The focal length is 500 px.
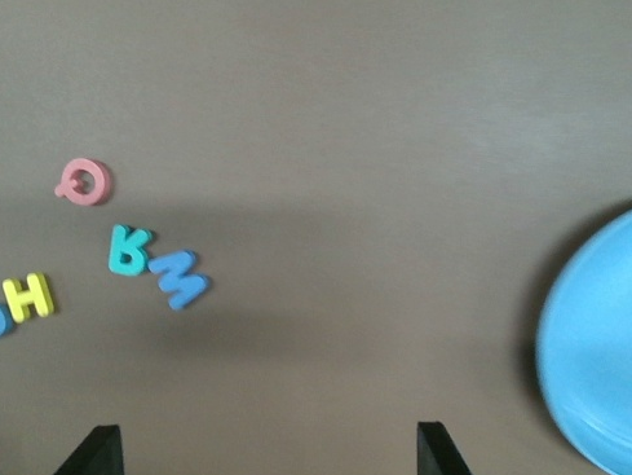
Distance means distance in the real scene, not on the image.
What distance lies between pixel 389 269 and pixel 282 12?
0.185 m

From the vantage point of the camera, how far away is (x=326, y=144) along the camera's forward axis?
0.337 meters

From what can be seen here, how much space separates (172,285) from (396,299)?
0.515 ft

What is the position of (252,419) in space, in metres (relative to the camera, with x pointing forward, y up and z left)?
(0.365, -0.135, 0.047)

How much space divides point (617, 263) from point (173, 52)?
0.323m

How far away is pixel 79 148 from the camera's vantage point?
0.350 meters

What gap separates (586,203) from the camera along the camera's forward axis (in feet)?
1.078

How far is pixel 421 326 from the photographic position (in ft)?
1.136

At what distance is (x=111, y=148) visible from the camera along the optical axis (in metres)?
0.349

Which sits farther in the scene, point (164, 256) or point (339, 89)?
point (164, 256)

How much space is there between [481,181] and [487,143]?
25mm

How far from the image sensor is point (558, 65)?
12.61 inches

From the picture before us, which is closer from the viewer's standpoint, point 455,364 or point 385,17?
point 385,17

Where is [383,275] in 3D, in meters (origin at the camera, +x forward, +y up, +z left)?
(0.344, -0.026, -0.046)

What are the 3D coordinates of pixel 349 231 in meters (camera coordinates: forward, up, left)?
(0.342, 0.004, -0.023)

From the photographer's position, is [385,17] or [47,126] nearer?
[385,17]

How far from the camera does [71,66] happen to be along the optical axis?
344mm

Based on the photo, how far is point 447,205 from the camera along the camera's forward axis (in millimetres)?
336

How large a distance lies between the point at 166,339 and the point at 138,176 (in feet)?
0.391

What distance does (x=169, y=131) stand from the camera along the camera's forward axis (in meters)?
0.344

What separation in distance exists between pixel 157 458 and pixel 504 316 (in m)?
0.277
